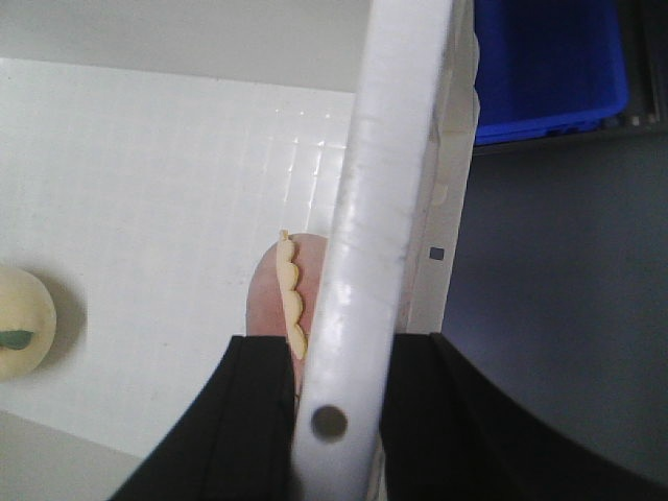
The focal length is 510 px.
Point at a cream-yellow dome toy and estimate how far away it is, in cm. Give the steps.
Pixel: (26, 303)
Endpoints: (28, 273), (28, 372)
Apparent size = 372 - 273 = 99 px
True size: about 6.4 cm
Distance from the camera = focal length * true size / apparent size = 510 * 6.4 / 99 = 33.0 cm
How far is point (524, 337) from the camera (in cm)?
96.8
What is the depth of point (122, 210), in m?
0.373
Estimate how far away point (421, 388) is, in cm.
9.2
